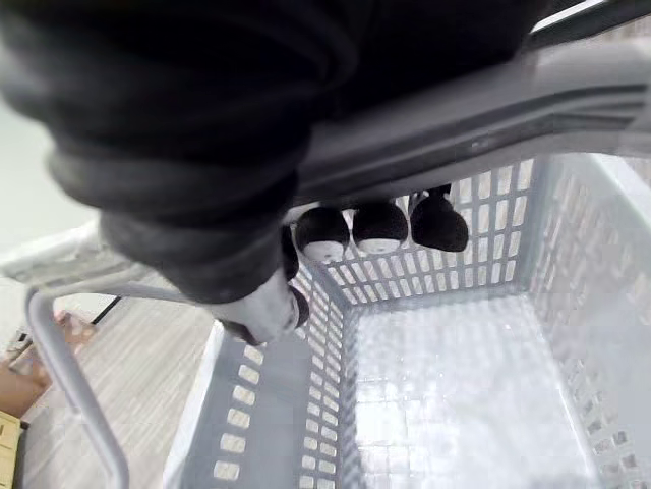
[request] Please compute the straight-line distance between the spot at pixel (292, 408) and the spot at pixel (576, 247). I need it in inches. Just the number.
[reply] 9.2
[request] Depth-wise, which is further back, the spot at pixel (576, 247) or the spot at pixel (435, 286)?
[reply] spot at pixel (435, 286)
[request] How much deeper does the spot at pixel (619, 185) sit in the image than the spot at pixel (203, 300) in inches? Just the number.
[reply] 2.8
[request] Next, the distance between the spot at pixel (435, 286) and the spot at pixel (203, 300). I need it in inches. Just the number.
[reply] 12.3
